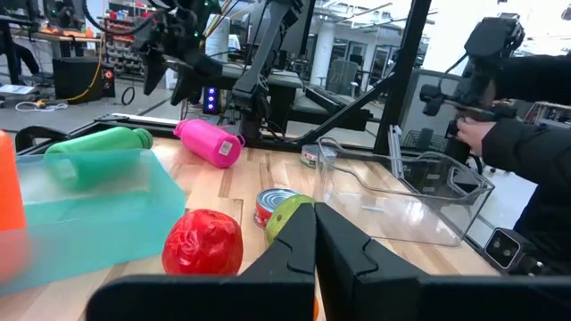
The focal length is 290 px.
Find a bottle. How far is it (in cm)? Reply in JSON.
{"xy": [205, 138], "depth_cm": 58.5}
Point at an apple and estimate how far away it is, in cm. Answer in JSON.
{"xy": [202, 251], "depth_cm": 26.9}
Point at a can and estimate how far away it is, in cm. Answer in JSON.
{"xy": [270, 197], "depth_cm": 44.2}
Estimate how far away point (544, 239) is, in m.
0.400
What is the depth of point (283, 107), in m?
1.088
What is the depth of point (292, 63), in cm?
123.9
